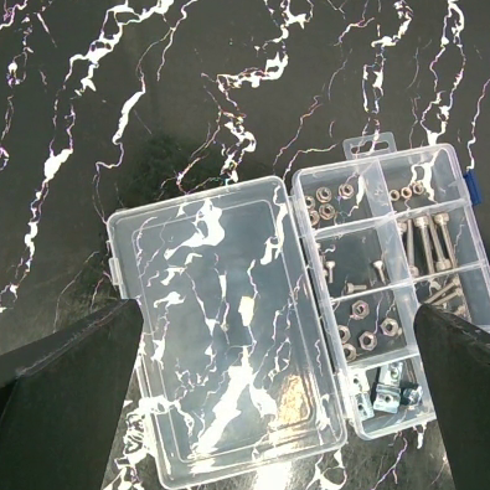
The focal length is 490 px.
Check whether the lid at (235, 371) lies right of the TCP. nope
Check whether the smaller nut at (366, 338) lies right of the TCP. yep
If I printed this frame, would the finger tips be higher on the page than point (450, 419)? Yep.
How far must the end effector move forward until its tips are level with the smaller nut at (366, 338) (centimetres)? The smaller nut at (366, 338): 11.6 cm.
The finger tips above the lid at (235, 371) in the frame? Yep.
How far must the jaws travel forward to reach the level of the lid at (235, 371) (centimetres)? 8.7 cm from the fingertips.
